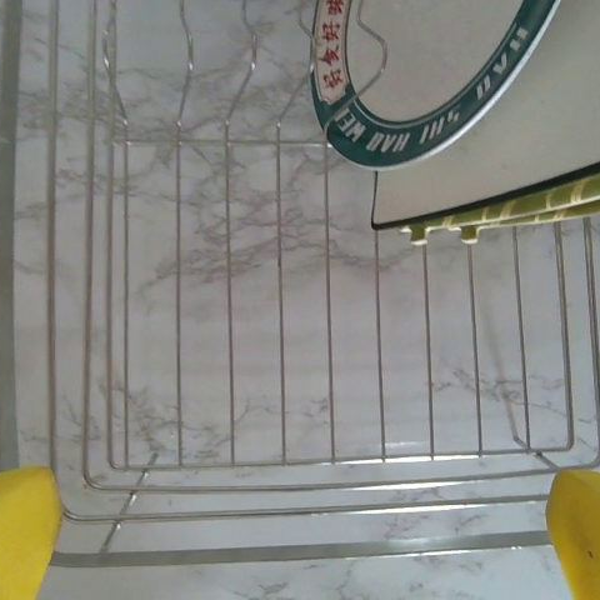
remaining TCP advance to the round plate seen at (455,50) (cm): 19.1
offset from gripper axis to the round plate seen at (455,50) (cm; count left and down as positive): -7.0, -8.4
